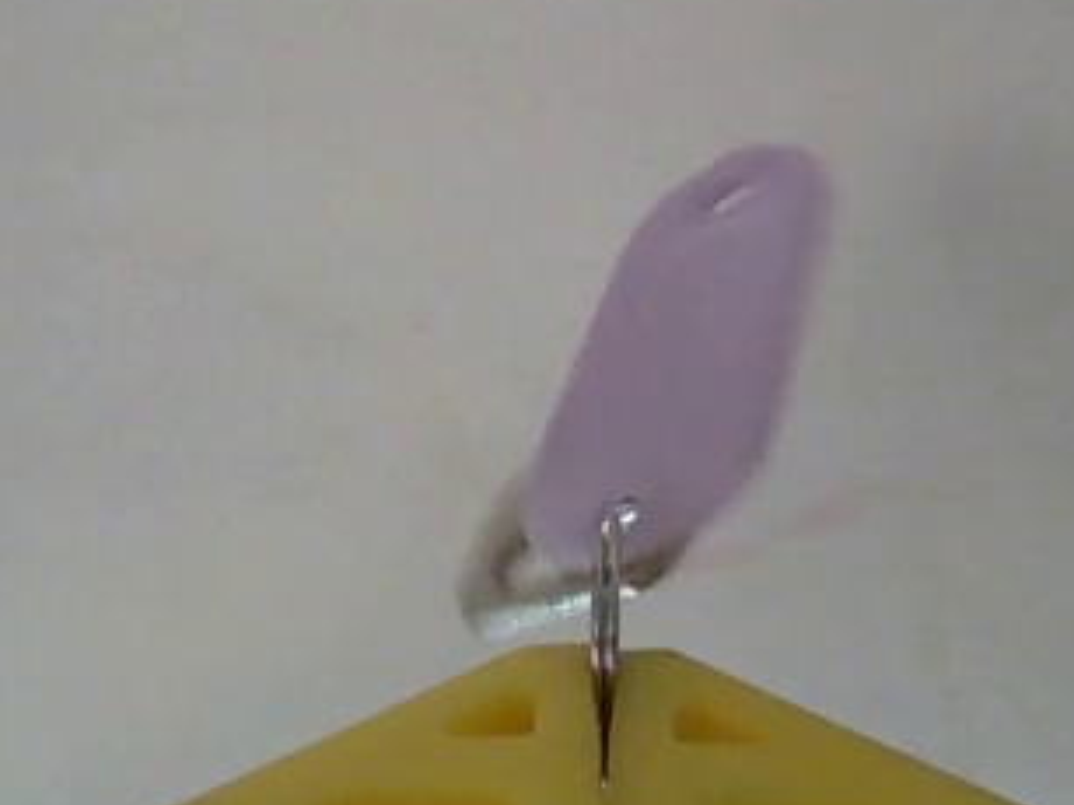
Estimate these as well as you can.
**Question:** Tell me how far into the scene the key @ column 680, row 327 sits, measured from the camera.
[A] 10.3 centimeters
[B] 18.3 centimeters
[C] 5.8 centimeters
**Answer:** B

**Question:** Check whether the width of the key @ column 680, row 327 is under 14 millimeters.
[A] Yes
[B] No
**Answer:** B

